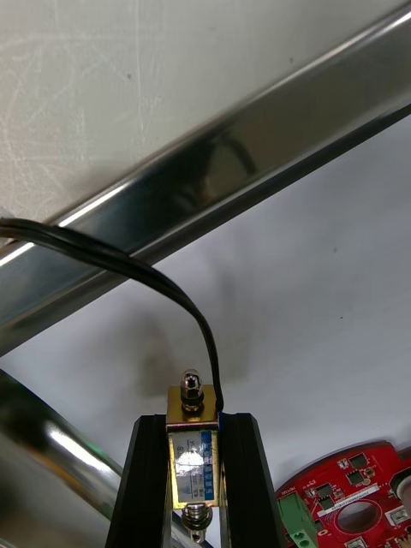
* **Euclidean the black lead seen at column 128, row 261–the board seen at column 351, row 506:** 6.1 inches.
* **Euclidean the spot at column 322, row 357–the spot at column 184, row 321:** 2.0 inches.
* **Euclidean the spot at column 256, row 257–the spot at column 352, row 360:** 2.2 inches.
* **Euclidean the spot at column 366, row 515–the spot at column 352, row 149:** 6.1 inches.
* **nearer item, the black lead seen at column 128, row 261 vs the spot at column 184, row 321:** The black lead seen at column 128, row 261.
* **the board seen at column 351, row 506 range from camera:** 5.6 inches.
